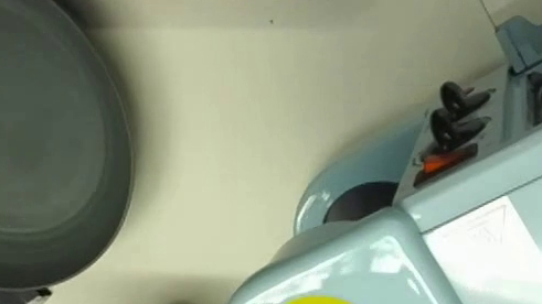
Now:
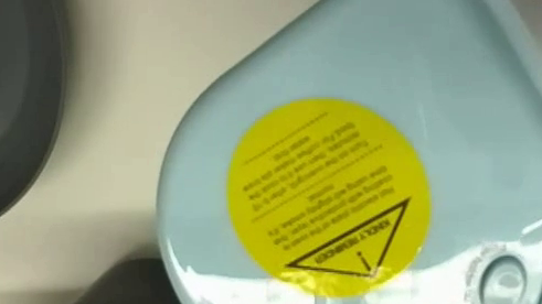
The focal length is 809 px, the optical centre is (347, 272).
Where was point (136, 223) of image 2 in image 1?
[176, 284]
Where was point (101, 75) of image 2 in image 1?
[157, 175]
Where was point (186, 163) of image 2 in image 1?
out of view
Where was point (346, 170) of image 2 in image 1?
out of view
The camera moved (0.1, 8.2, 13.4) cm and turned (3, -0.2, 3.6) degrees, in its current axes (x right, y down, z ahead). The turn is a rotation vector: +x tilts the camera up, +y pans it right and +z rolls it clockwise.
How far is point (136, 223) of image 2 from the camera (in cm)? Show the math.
Same point in image 1: (176, 284)
Lens distortion: small
Corrected for the turn = (176, 284) rotated by (-3, 0.2, -3.6) degrees = (181, 337)
Parallax in y = 337 − 223 = 114 px
Pixels from centre = 337 − 272 = 65 px
Depth = (focal length × move down − pixels from centre × move ahead) / parallax = (809 × 8.2 − 65 × 13.4) / 114 = (6633.8 − 871) / 114 = 5762.8 / 114 = 50.6 cm
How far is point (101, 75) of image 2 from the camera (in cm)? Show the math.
Same point in image 1: (157, 175)
Lens distortion: small
Corrected for the turn = (157, 175) rotated by (-3, 0.2, -3.6) degrees = (156, 230)
Parallax in y = 230 − 75 = 155 px
Pixels from centre = 230 − 272 = -42 px
Depth = (focal length × move down − pixels from centre × move ahead) / parallax = (809 × 8.2 − (-42) × 13.4) / 155 = (6633.8 − (-562.8)) / 155 = 7196.6 / 155 = 46.4 cm
